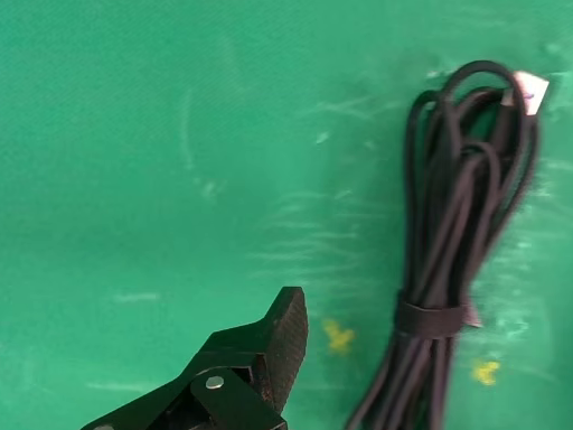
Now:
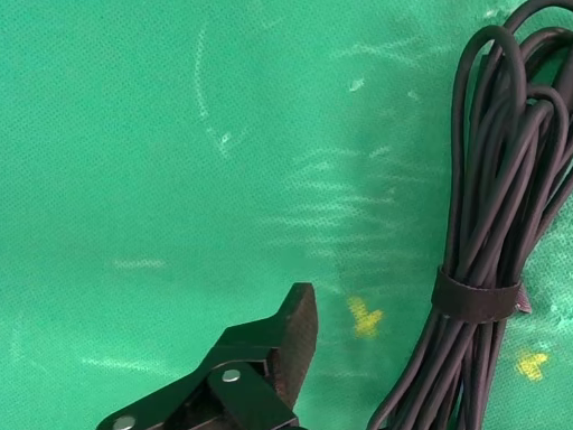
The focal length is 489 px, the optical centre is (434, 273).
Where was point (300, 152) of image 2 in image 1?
[275, 196]
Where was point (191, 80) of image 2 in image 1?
[178, 138]
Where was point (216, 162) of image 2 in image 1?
[202, 207]
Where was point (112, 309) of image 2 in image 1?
[113, 338]
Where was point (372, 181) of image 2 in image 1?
[338, 219]
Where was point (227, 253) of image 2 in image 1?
[215, 285]
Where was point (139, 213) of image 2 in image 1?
[135, 253]
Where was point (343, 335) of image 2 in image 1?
[319, 352]
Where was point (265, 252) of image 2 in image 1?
[248, 283]
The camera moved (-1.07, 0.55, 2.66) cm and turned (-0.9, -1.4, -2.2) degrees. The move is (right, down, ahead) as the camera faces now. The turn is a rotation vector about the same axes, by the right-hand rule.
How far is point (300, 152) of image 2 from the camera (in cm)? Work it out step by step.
Match in image 1: (275, 196)
Lens distortion: small
Corrected for the turn = (275, 196) rotated by (0.9, 1.4, 2.2) degrees = (291, 183)
Parallax in y = 183 - 152 = 31 px
Pixels from centre = 183 - 273 = -90 px
Depth = (focal length * move down - pixels from centre * move ahead) / parallax = (489 * 0.55 - (-90) * 2.66) / 31 = (268.95 - (-239.4)) / 31 = 508.35 / 31 = 16.4 cm
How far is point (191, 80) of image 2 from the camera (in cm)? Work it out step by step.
Match in image 1: (178, 138)
Lens distortion: small
Corrected for the turn = (178, 138) rotated by (0.9, 1.4, 2.2) degrees = (197, 122)
Parallax in y = 122 - 80 = 42 px
Pixels from centre = 122 - 273 = -151 px
Depth = (focal length * move down - pixels from centre * move ahead) / parallax = (489 * 0.55 - (-151) * 2.66) / 42 = (268.95 - (-401.66)) / 42 = 670.61 / 42 = 16.0 cm
